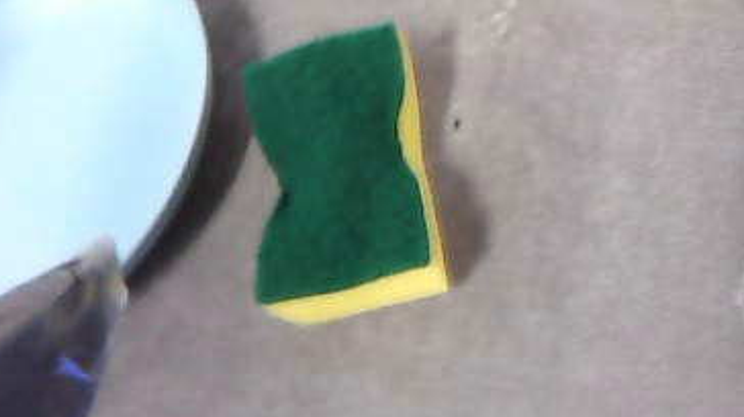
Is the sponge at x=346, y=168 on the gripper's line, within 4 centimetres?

No.

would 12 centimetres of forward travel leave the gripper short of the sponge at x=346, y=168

Yes.

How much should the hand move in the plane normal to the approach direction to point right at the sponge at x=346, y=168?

Left by 3.4 centimetres, down by 7.2 centimetres.

